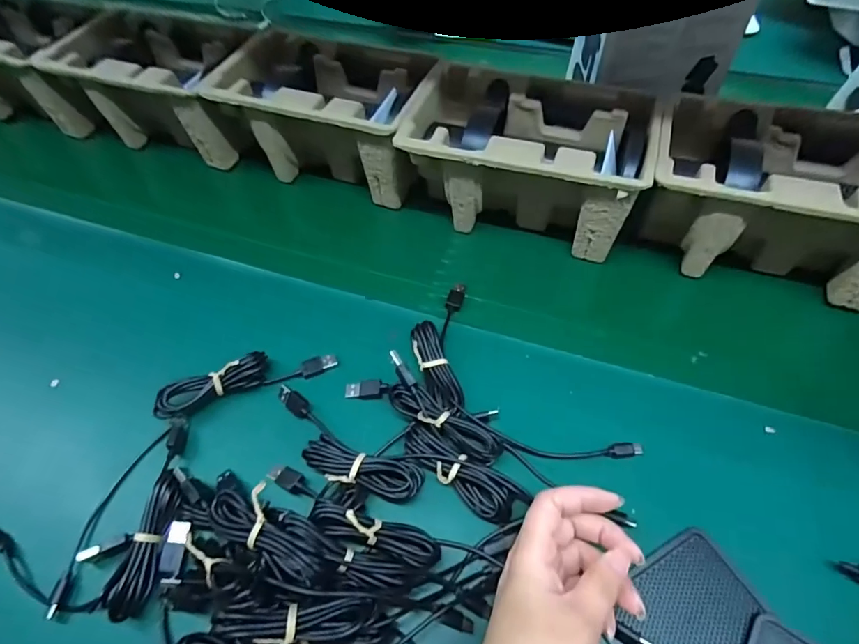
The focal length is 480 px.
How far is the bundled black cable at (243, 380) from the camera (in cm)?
39.7
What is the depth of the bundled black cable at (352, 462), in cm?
36.1
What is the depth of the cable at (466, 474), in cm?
34.7
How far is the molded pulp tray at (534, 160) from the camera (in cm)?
48.6
